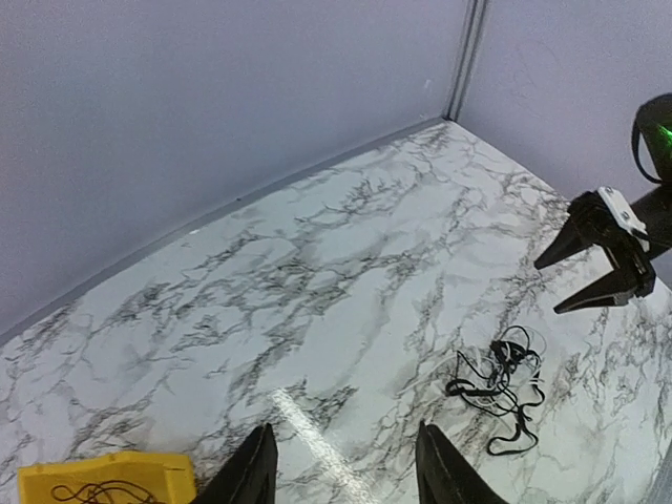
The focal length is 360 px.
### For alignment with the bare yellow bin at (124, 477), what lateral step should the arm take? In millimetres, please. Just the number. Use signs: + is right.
-206

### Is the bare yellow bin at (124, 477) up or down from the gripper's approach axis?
down

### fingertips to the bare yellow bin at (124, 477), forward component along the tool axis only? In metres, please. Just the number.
0.08

